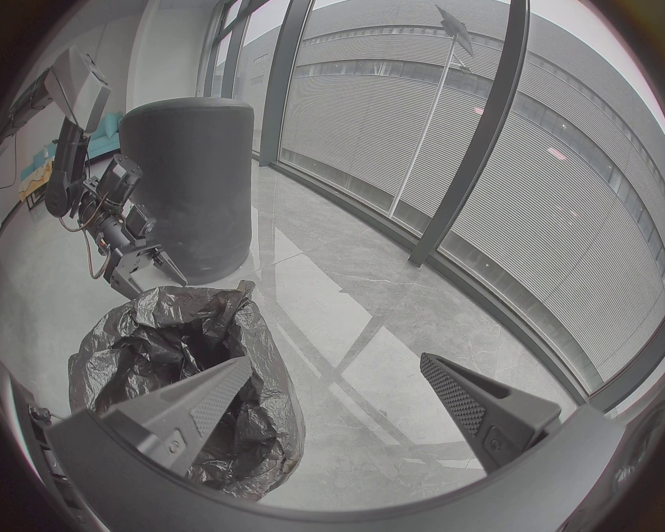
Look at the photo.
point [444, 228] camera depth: 25.3 inches
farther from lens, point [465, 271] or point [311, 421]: Point [465, 271]
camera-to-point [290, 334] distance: 16.4 inches
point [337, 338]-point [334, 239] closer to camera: Point [337, 338]
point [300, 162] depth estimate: 49.8 inches
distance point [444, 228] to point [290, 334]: 26.5 inches
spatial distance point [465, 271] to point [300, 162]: 51.9 inches
